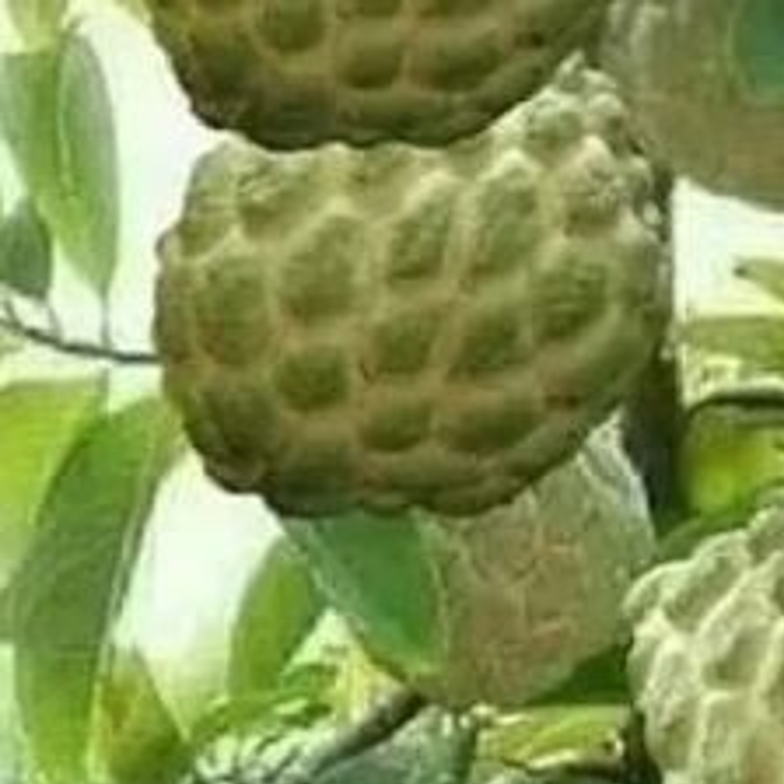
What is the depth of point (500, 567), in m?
1.326
